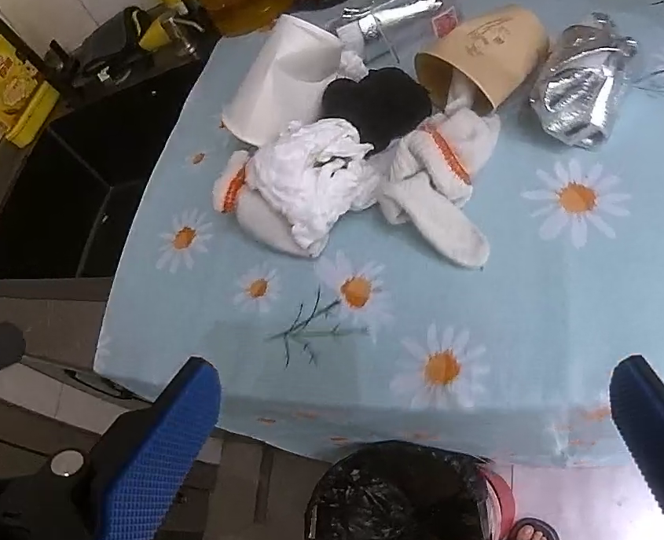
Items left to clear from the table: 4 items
<question>How far does the camera sit from the surface at (225, 284)?</question>
<answer>35.0 centimeters</answer>
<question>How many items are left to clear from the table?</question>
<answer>There are 4 items left to clear.</answer>
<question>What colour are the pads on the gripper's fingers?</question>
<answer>blue</answer>
<question>Please tell me the depth of the crumpled white tissue near (314, 182) as seen from the camera.</question>
<answer>28.4 centimeters</answer>
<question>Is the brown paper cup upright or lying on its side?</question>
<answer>lying on its side</answer>
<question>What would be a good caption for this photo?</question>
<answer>A robot gripper reaches over a flowery tablecloth with a pile of used cups, crumpled white material and foil.</answer>
